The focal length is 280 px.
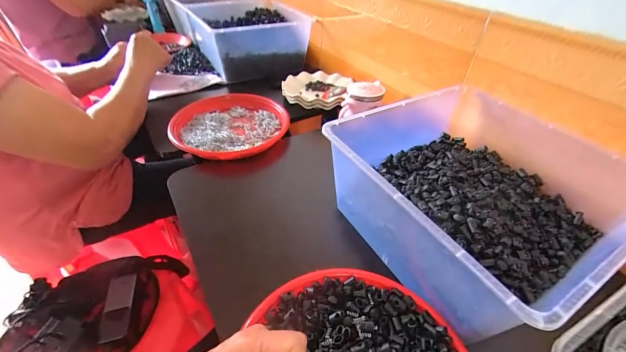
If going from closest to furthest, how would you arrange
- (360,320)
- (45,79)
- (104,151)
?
(360,320) < (104,151) < (45,79)

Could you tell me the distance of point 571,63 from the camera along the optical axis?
37.7cm

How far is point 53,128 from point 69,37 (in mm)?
1080

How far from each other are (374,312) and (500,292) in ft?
0.454

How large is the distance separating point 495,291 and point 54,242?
838mm

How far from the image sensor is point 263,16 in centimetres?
92.7

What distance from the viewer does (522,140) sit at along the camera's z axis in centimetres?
43.1

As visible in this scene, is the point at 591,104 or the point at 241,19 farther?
the point at 241,19

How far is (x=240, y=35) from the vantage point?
731 mm

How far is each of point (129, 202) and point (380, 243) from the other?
64.2 cm

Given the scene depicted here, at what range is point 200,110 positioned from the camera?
0.675 m

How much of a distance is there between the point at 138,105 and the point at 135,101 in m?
0.011

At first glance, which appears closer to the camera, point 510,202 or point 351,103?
point 510,202

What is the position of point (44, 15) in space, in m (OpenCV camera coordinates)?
(-1.047, -0.629, 1.108)

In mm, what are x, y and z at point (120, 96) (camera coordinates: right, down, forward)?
(-387, -160, 569)

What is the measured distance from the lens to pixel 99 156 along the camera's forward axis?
1.722ft

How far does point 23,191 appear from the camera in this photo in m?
0.556

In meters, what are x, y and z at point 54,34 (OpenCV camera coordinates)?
(-1.052, -0.575, 1.154)

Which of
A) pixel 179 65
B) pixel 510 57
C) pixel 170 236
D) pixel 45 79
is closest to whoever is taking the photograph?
pixel 510 57

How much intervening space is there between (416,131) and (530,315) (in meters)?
0.378

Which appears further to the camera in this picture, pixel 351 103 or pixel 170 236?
pixel 170 236

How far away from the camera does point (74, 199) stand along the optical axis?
2.058ft

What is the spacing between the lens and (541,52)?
0.403 metres
